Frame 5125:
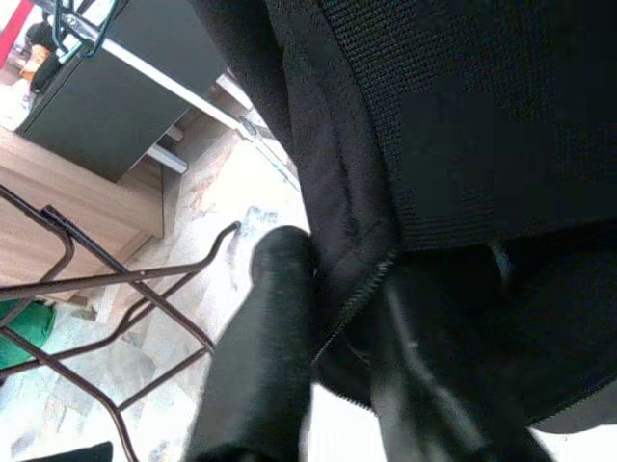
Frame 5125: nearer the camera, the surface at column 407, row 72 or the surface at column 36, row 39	The surface at column 407, row 72.
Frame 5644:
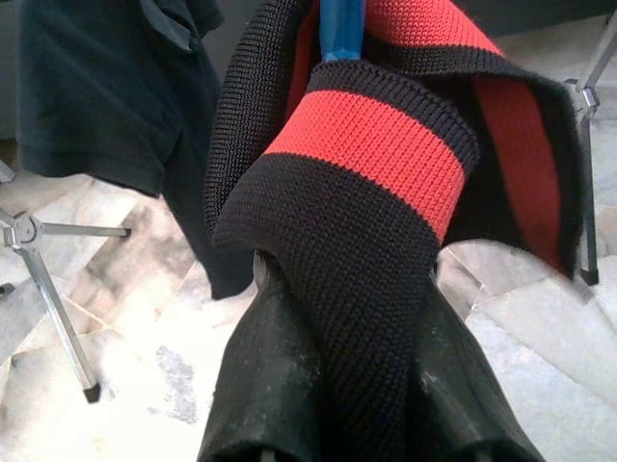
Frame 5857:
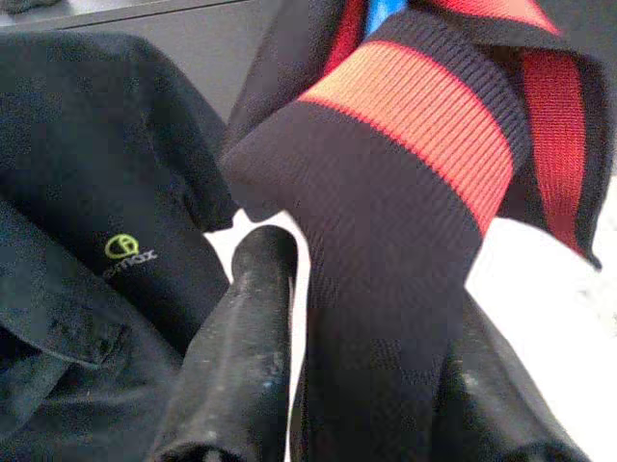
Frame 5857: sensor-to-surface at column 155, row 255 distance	35.5 cm.
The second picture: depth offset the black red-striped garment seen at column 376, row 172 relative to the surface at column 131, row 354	-77.4 cm.
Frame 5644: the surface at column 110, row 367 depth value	82.3 cm.
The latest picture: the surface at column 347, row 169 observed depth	5.8 cm.
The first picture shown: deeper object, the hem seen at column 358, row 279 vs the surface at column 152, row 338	The surface at column 152, row 338.
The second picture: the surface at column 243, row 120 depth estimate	9.9 cm.
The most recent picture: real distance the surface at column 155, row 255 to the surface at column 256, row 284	31.5 cm.
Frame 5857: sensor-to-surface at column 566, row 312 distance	74.9 cm.
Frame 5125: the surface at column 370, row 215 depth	7.5 cm.
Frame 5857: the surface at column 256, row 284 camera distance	6.9 cm.
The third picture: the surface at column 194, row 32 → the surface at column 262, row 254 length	61.6 cm.
